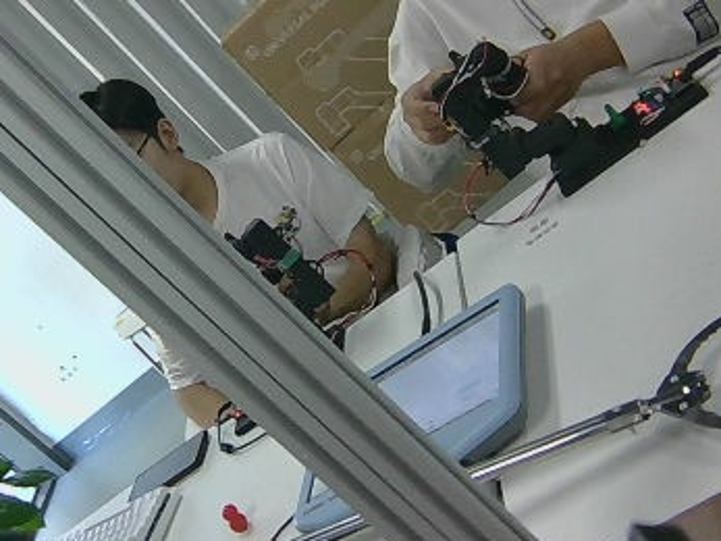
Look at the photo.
> How much farther away does pixel (x=314, y=179) sit than pixel (x=595, y=256)? Round it.
By about 60 cm.
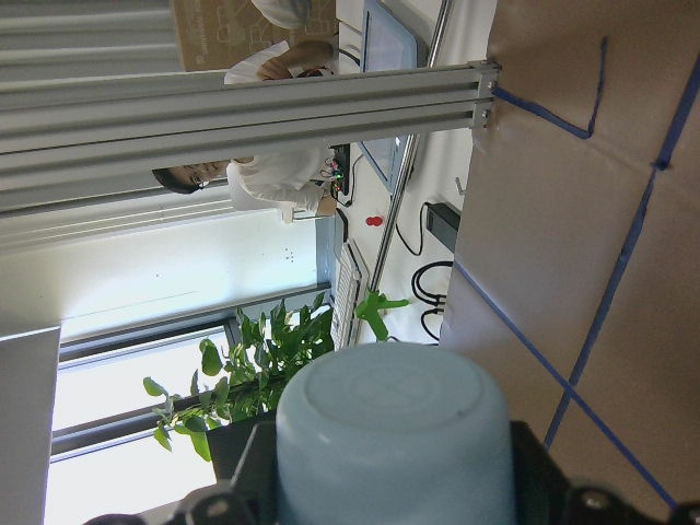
> How much farther away does pixel (x=568, y=335) sit than pixel (x=15, y=153)? Round it.
By about 11 cm.
